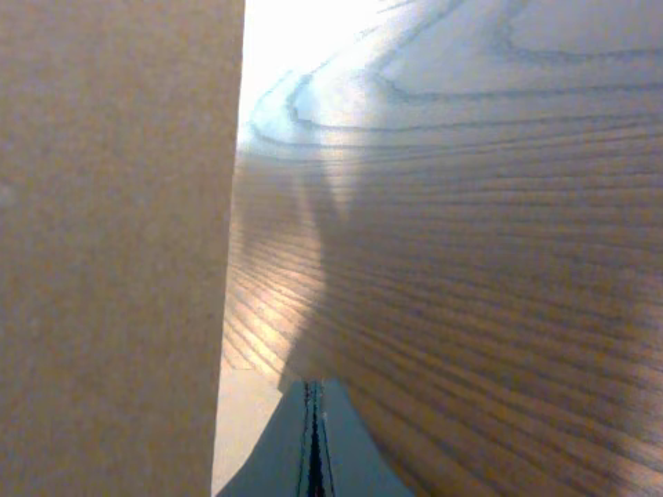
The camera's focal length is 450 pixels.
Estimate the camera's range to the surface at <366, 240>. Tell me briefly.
Estimated at 25.5 cm.
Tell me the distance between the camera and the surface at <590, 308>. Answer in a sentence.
It's about 15.1 cm away.
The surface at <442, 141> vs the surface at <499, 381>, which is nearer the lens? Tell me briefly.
Going with the surface at <499, 381>.
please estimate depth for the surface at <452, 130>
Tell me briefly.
Close to 22.6 cm.
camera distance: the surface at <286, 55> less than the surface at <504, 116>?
no
